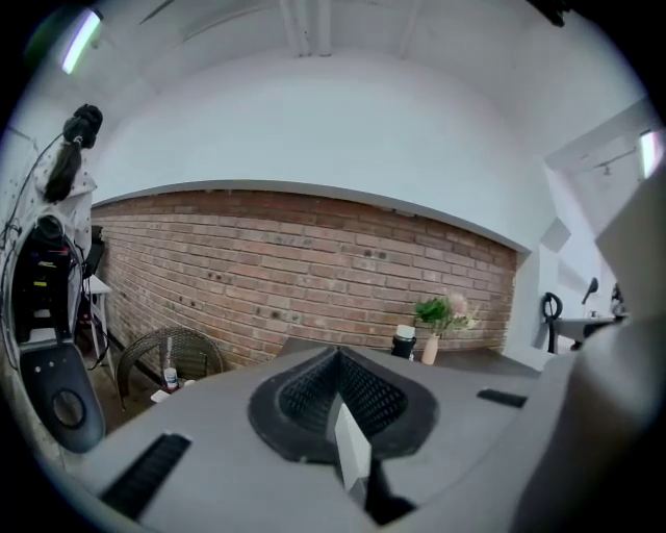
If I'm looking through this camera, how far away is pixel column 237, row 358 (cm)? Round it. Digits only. 68
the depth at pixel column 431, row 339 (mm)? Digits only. 579
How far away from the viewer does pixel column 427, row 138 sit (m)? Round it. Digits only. 0.62
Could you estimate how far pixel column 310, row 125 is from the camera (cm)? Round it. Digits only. 60
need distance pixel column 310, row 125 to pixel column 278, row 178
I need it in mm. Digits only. 340
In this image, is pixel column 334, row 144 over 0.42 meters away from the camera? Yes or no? yes
